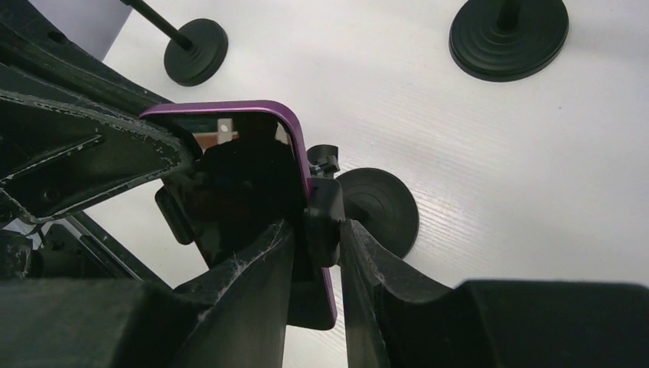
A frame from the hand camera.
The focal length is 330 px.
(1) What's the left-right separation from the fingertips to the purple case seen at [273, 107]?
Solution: left 0.015 m
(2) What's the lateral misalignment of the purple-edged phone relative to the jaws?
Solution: left 0.029 m
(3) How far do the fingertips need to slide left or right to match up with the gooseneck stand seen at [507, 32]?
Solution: right 0.195 m
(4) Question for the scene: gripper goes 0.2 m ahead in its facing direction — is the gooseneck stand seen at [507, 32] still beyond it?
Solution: yes
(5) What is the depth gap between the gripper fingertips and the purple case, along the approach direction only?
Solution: approx. 0.018 m
